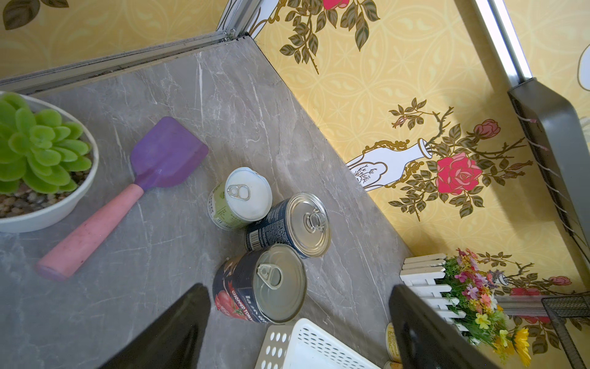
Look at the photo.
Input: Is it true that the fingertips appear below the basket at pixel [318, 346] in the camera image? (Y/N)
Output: N.
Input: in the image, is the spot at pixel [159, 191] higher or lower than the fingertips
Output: Higher.
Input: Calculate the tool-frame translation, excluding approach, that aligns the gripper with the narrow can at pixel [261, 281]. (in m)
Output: Left: 0.036 metres / down: 0.096 metres.
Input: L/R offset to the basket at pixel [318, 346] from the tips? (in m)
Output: Right: 0.035 metres.
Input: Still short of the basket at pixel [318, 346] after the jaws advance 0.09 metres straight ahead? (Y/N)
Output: Y.
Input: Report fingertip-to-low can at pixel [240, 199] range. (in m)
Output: 0.205 metres.
